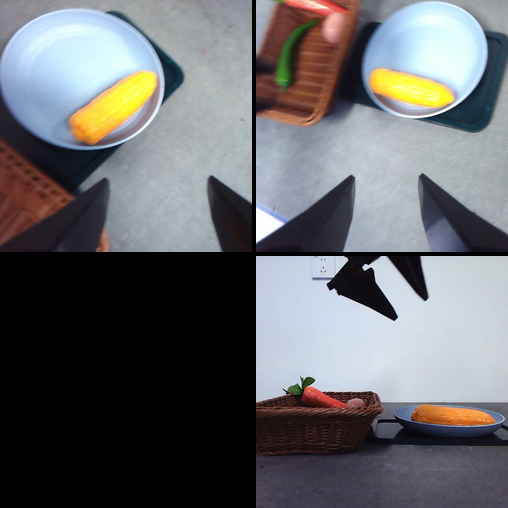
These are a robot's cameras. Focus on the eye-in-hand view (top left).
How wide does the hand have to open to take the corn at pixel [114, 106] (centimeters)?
Best guess: 4.6 centimeters.
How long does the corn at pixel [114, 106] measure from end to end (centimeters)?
It comes to about 13.6 centimeters.
